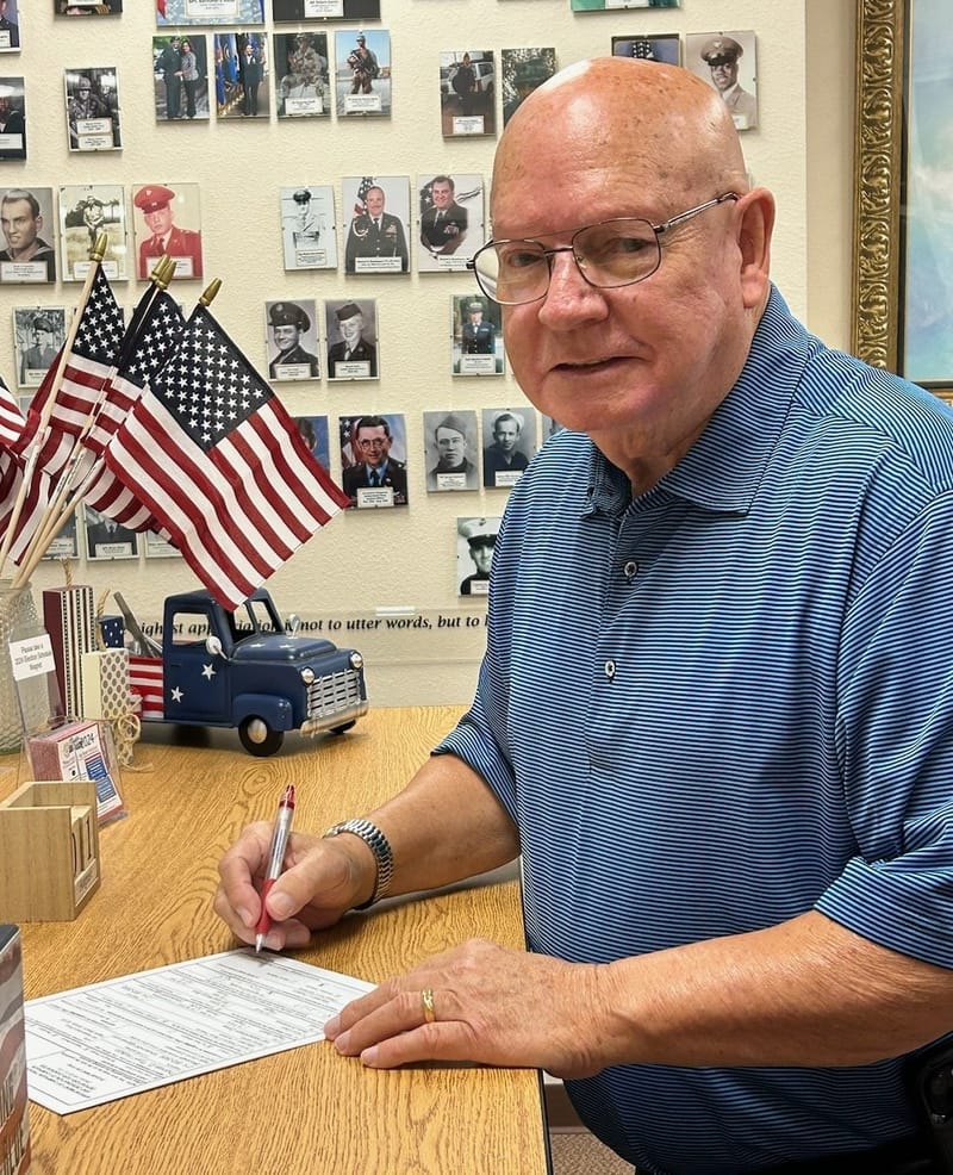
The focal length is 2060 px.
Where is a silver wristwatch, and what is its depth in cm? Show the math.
Location: (375, 849)
Endpoints: (356, 820), (386, 895)
Size in pixels = sqrt((386 - 356)^2 + (895 - 820)^2) = 81 px
True size: about 6.0 cm
Depth = focal length * true size / size in pixels = 2060 * 6.0 / 81 = 152.6 cm
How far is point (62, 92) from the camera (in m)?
2.518
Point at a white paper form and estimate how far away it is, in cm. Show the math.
Location: (175, 1025)
Endpoints: (27, 1061), (373, 984)
Size in pixels = sqrt((373 - 27)^2 + (1061 - 984)^2) = 354 px
True size: about 22.9 cm
Depth = focal length * true size / size in pixels = 2060 * 22.9 / 354 = 133.3 cm
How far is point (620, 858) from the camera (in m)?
1.436
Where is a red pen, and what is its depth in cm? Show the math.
Location: (275, 860)
Endpoints: (256, 952), (291, 784)
Size in pixels = sqrt((291 - 256)^2 + (952 - 784)^2) = 172 px
True size: about 12.2 cm
Depth = focal length * true size / size in pixels = 2060 * 12.2 / 172 = 146.1 cm
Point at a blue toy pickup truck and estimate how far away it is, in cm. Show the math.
Location: (244, 672)
Endpoints: (132, 653), (366, 696)
Size in pixels = sqrt((366 - 132)^2 + (696 - 653)^2) = 238 px
True size: about 25.0 cm
Depth = focal length * true size / size in pixels = 2060 * 25.0 / 238 = 216.4 cm
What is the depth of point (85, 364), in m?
2.139
